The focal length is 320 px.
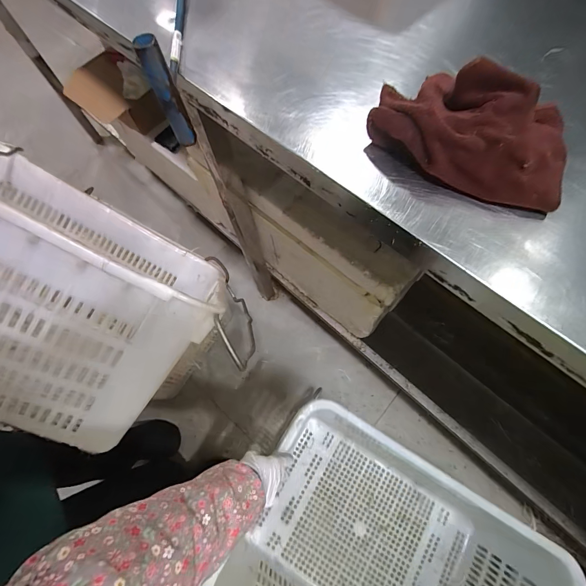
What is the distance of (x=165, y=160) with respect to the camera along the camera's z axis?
3.017ft

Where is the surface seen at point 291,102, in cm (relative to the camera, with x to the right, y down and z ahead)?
(-0.2, -21.8, 36.5)

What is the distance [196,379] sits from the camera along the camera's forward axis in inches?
42.20

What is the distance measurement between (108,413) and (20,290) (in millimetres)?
199

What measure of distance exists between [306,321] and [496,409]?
0.63 meters

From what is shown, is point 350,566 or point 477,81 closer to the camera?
point 477,81

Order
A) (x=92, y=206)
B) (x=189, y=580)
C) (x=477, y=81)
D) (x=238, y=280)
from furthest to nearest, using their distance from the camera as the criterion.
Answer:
(x=238, y=280) > (x=92, y=206) > (x=189, y=580) > (x=477, y=81)

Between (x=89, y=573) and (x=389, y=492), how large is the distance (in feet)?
2.72

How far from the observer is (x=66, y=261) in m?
0.39

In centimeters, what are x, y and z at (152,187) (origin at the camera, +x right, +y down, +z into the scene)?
(-62.2, -46.7, 141.0)

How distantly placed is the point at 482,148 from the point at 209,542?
0.47 m

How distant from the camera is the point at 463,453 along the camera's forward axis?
916mm

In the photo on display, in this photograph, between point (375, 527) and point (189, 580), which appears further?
point (375, 527)

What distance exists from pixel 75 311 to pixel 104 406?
0.469 ft

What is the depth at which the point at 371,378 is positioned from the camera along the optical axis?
1.01 metres

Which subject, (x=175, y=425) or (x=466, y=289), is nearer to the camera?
(x=466, y=289)

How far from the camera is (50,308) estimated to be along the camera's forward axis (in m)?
0.40

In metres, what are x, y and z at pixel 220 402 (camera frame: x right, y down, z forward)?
(-0.234, 0.355, 1.035)

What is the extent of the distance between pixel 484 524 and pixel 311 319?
72.0cm

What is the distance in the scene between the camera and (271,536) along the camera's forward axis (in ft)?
2.71

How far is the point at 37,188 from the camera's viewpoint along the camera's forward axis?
0.69 meters

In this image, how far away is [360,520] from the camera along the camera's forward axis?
2.799ft

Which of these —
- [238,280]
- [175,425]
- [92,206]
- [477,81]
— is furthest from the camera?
[238,280]
